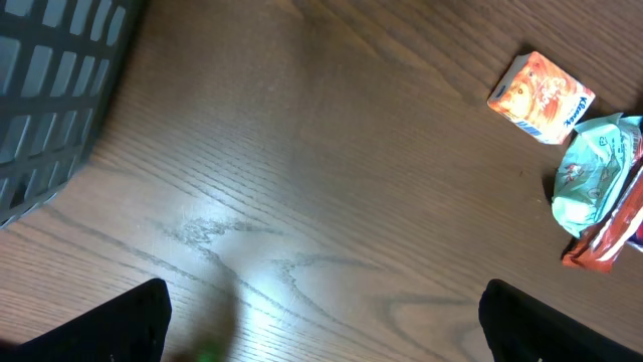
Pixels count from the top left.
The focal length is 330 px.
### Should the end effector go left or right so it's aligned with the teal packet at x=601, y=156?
right

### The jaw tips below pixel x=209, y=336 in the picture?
No.

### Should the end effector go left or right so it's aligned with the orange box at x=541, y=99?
right

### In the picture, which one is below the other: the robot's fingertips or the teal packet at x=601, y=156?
In the picture, the robot's fingertips are below the teal packet at x=601, y=156.

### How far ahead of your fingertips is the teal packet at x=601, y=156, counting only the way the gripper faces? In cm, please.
About 20.6 centimetres, forward only.

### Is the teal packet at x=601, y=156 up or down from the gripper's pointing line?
Shift down.

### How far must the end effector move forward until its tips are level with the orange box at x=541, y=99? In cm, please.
21.6 centimetres along the approach axis.

